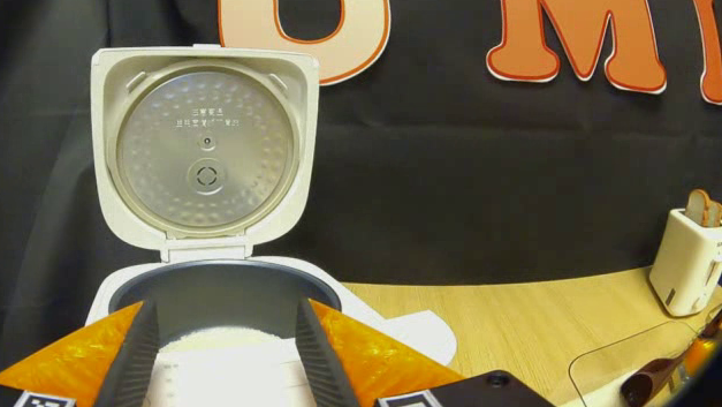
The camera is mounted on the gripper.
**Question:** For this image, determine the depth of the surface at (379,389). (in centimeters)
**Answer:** about 9.3 cm

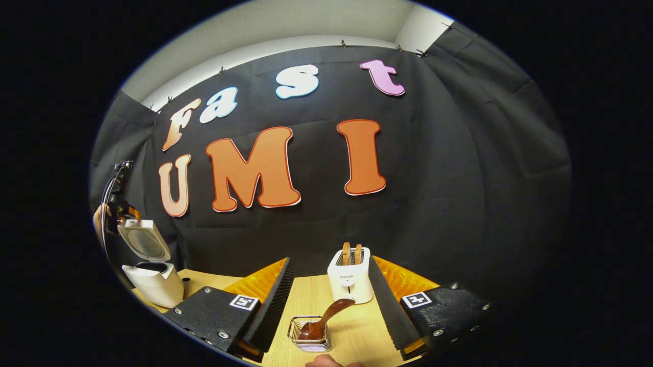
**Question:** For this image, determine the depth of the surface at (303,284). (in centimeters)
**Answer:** about 51.9 cm

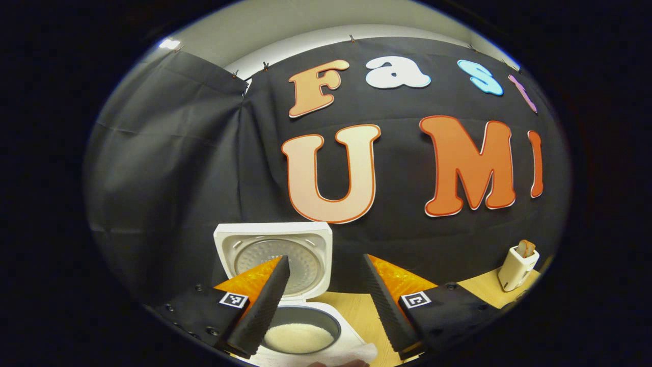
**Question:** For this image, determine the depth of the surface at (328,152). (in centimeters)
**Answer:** about 50.1 cm

